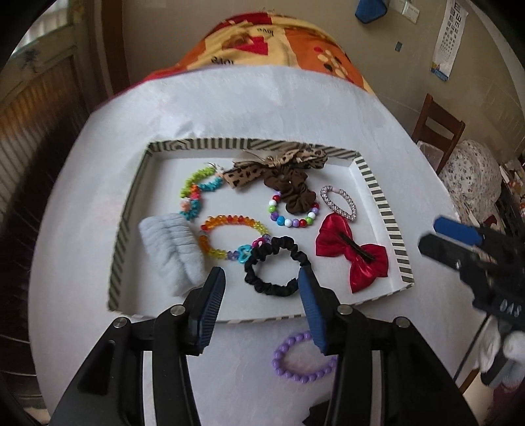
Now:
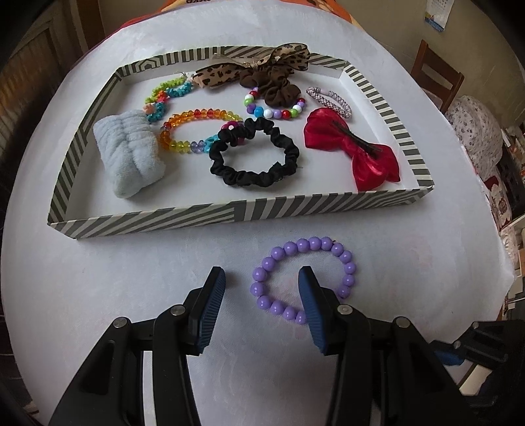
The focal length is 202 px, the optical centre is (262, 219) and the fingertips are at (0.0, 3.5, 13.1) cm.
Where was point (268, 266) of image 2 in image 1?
[284, 349]
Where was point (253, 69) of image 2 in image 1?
[276, 169]
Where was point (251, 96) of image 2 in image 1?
[274, 202]
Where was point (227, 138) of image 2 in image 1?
[257, 255]
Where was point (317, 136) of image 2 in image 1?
[325, 246]
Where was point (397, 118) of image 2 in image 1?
[394, 220]
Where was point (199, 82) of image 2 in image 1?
[230, 181]
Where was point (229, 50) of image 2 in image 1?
[255, 142]
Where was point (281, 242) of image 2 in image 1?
[293, 333]
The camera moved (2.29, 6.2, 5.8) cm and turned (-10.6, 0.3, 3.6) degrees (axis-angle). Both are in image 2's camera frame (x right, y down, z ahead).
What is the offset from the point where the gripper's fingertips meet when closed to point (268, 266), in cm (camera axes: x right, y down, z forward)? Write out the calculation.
Match in image 1: (284, 349)
Lens distortion: too large to triangulate
Estimated depth: about 12.7 cm
Right of the camera = (x - centre x) * depth / focal length = (268 - 262) * 12.7 / 202 = 0.4 cm
Down from the camera = (y - centre y) * depth / focal length = (266 - 219) * 12.7 / 202 = 3.0 cm
From the fingertips = (right, down, depth) - fingertips = (0.4, 3.0, 12.7) - (0.0, 3.5, 13.1) = (0.4, -0.5, -0.4) cm
Between the fingers? yes
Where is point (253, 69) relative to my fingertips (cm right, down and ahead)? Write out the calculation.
Match in image 1: (276, 169)
Lens distortion: too large to triangulate
Estimated depth: about 19.2 cm
Right of the camera: about -1.1 cm
Down from the camera: about -18.0 cm
From the fingertips = (right, down, depth) - fingertips = (-1.1, -18.0, 19.2) - (0.0, 3.5, 13.1) = (-1.1, -21.5, 6.1) cm
Between the fingers? no
